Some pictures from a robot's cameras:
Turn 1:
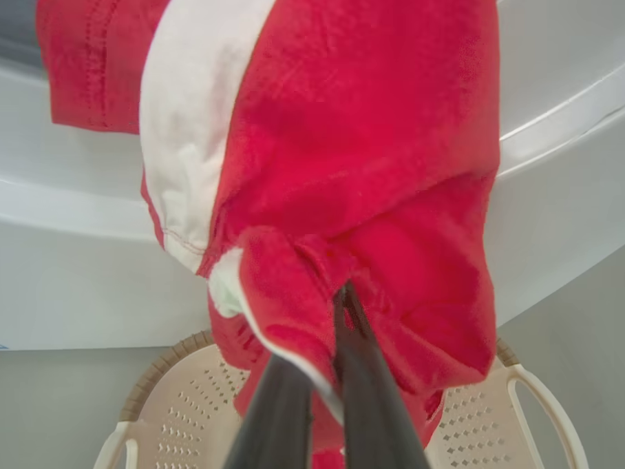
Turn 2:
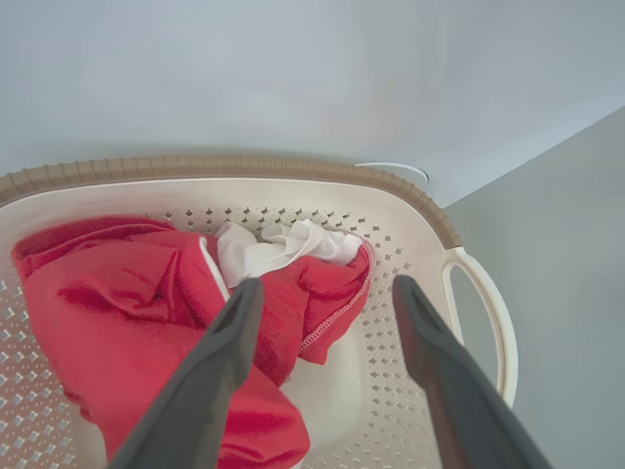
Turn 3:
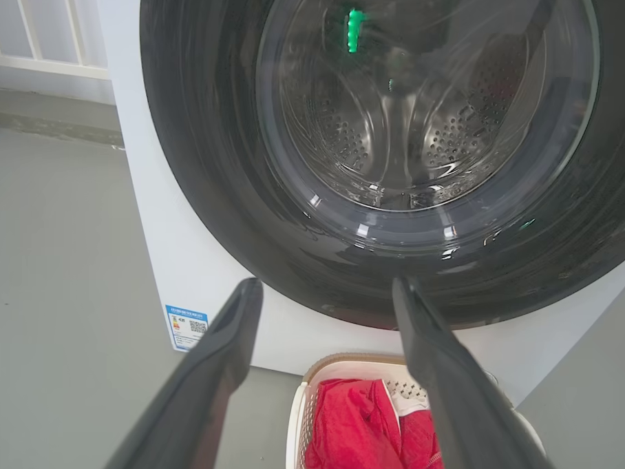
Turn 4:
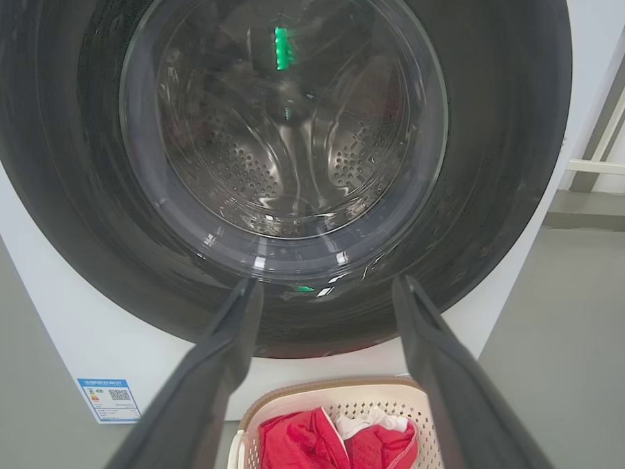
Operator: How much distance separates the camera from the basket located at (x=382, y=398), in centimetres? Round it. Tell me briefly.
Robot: Approximately 50 cm.
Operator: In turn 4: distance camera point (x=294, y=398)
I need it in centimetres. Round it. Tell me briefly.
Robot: It's 48 cm away.
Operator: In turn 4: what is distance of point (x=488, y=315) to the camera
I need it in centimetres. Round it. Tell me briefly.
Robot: Point (x=488, y=315) sits about 45 cm away.
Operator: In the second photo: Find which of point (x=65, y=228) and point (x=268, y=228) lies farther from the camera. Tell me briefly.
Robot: Point (x=268, y=228), it's more distant.
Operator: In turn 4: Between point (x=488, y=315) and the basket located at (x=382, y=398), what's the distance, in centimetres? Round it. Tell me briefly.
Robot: Roughly 20 cm in a straight line.
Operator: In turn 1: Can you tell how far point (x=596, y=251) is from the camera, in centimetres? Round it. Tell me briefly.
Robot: 25 cm, roughly.
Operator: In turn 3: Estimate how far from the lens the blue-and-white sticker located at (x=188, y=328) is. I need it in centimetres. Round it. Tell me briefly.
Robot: 58 cm, roughly.
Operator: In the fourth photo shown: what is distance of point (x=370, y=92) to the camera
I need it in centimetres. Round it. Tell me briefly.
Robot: That's 33 cm.
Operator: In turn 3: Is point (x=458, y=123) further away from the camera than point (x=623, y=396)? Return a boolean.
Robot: False
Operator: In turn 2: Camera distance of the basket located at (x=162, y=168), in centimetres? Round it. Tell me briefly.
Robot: Somewhere near 19 cm.
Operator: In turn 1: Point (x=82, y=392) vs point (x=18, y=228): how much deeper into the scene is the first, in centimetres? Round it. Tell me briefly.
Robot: Around 16 cm deeper.
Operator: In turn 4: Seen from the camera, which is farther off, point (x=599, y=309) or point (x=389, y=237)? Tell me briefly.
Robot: Point (x=599, y=309) is farther.
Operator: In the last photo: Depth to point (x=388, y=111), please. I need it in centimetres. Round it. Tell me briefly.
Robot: Around 33 cm.
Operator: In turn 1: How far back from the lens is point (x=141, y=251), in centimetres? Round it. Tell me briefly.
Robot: It's roughly 22 cm from the lens.
